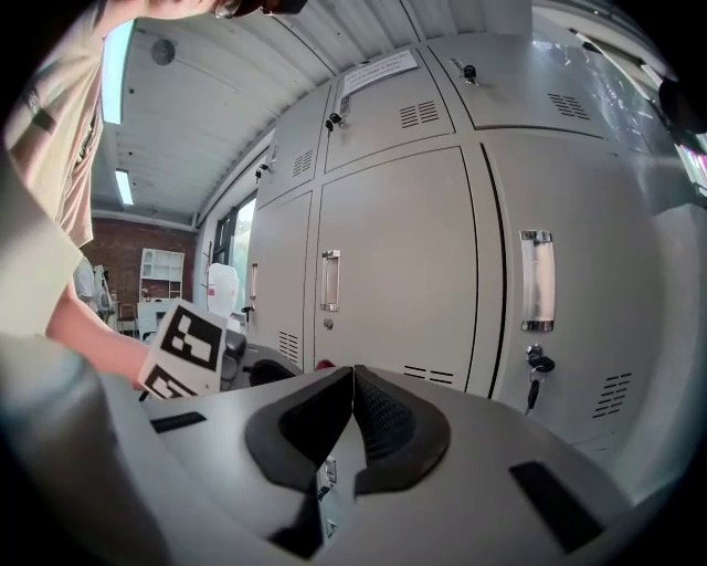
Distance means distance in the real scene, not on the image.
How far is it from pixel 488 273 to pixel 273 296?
1.380 ft

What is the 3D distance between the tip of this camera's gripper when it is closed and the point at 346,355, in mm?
173

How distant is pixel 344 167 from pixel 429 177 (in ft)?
0.56

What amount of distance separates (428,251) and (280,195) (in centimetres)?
40.9

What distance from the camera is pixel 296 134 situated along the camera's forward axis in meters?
0.40

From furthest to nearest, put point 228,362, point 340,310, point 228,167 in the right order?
point 228,167 > point 340,310 > point 228,362

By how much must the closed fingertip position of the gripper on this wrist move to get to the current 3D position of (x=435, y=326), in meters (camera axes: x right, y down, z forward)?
(0.110, 0.002, 0.091)

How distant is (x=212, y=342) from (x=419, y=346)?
0.23 m

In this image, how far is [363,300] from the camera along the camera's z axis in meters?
0.25

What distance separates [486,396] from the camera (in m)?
0.15

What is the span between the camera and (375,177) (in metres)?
0.25

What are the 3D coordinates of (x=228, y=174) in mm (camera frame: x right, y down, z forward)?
(-1850, -1596, 1834)

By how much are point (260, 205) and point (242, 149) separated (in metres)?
2.20

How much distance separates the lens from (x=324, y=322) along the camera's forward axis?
293 mm

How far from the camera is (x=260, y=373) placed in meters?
0.17

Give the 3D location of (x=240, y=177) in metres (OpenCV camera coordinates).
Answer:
(-1.546, -1.430, 1.773)

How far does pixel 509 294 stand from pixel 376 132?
348 millimetres

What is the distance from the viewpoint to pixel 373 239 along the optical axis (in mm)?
249

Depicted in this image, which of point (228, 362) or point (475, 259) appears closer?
point (228, 362)

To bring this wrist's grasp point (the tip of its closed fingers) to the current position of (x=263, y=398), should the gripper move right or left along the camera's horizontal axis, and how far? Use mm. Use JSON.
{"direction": "left", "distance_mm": 34}

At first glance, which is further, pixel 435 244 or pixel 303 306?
pixel 303 306

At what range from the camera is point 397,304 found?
8.91 inches

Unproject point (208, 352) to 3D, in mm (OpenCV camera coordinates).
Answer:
(-126, 59, 110)

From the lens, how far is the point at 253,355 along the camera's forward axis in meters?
0.18

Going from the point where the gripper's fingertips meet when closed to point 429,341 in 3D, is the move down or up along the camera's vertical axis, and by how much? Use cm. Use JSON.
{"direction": "down", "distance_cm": 2.2}

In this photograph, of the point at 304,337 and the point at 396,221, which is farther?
the point at 304,337

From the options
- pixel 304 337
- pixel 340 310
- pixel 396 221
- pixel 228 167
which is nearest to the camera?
pixel 396 221
